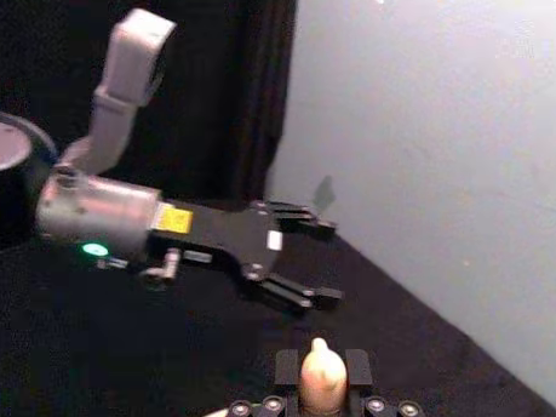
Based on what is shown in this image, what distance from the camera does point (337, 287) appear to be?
61.4 cm

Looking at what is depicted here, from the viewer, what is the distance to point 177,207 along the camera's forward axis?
1.232ft

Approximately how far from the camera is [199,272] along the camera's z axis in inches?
23.15

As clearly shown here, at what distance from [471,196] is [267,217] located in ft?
0.931

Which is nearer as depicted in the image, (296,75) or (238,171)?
(296,75)

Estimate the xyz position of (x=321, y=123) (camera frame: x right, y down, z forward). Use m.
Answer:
(0.079, -0.153, 0.857)

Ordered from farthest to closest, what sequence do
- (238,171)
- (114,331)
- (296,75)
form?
(238,171) → (296,75) → (114,331)

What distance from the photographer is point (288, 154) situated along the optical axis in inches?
38.45

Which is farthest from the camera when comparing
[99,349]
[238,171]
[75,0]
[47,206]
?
[238,171]

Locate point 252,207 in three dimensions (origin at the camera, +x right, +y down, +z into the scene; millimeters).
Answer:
(-21, 0, 399)

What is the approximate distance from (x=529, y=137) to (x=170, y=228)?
0.372m

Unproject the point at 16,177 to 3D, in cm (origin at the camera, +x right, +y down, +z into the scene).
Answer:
(-17.7, -2.1, 32.9)

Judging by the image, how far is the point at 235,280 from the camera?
353mm

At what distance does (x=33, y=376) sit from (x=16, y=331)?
0.211 ft

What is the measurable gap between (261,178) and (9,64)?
0.503m

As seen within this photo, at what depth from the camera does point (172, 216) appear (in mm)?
367

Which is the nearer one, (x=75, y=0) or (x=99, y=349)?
(x=99, y=349)

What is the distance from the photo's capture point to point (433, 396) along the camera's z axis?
1.408 ft

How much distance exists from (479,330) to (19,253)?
53.1cm

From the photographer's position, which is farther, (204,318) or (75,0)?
(75,0)

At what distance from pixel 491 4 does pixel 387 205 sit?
0.291 m

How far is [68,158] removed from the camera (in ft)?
1.064

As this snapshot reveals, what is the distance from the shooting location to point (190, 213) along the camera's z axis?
1.226ft
